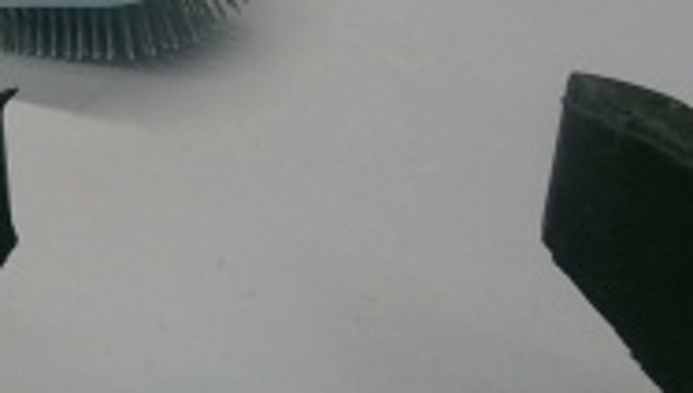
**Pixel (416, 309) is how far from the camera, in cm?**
18.8 cm.

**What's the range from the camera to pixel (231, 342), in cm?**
18.0 cm.

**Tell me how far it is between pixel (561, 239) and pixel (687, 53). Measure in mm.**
184 mm.

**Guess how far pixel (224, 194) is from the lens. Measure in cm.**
21.7 cm.

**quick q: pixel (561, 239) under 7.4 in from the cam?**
Yep.

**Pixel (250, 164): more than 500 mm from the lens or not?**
Nope.

